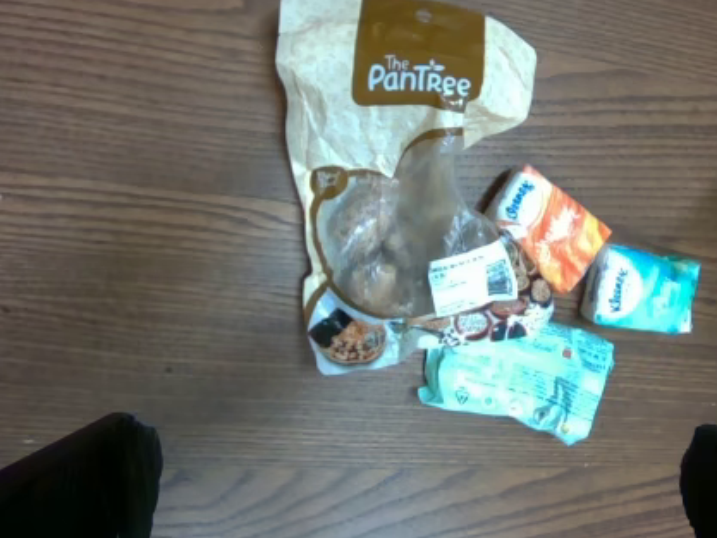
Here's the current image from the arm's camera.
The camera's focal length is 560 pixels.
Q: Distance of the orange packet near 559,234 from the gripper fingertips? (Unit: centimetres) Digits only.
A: 27.5
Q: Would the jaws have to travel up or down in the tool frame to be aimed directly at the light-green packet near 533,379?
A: down
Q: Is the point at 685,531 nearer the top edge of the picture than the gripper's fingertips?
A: no
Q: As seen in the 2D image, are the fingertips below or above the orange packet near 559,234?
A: below
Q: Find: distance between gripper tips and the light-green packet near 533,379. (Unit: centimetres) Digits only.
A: 26.5
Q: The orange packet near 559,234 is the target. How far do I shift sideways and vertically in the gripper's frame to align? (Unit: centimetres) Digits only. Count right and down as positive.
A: (9.1, 7.3)
